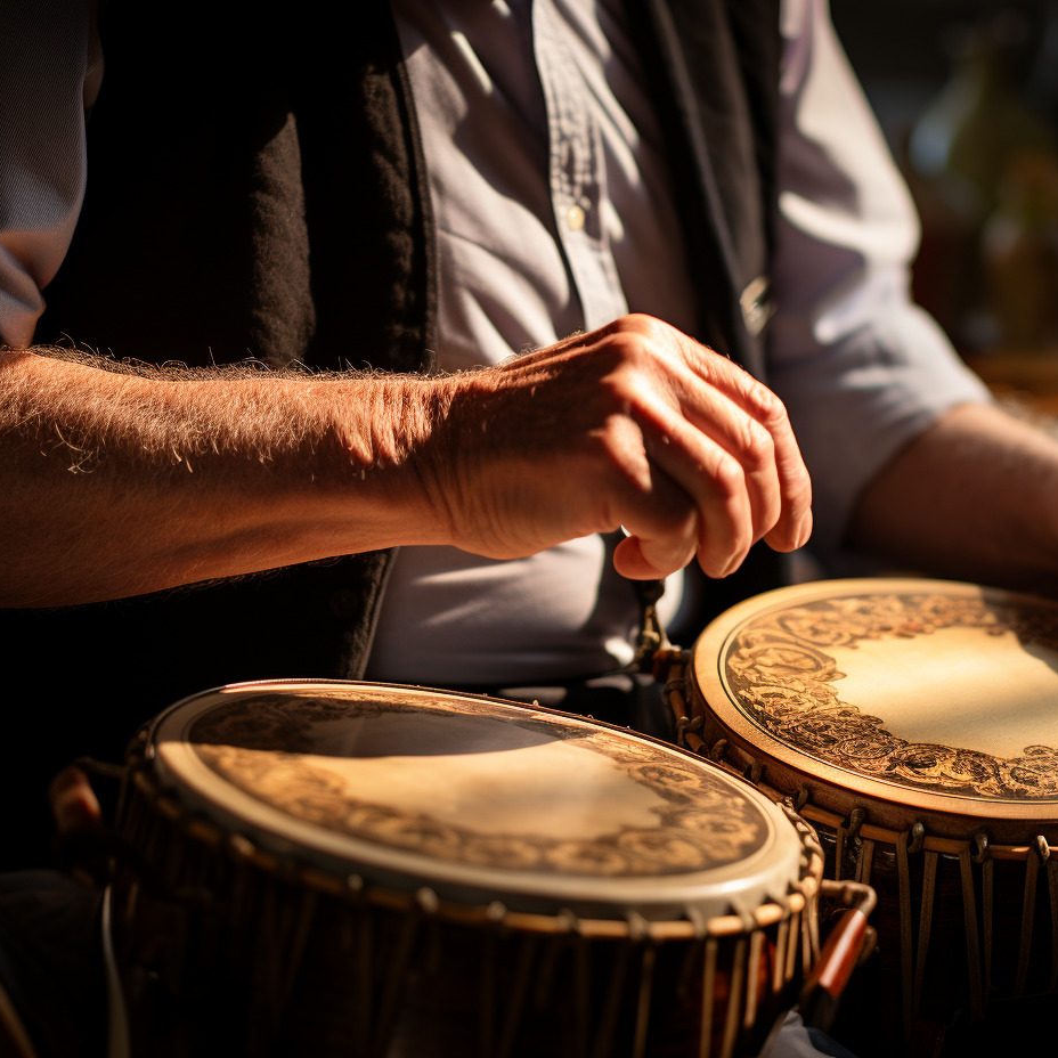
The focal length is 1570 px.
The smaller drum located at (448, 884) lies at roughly 39.9 cm from the camera.
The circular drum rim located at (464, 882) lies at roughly 39.9 cm from the camera.
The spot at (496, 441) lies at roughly 49.1 cm from the camera.
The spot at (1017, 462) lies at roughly 74.8 cm from the camera.
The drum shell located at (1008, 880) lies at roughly 49.3 cm from the camera.
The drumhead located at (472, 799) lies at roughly 43.9 cm from the camera.
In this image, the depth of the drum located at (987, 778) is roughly 51.0 cm.
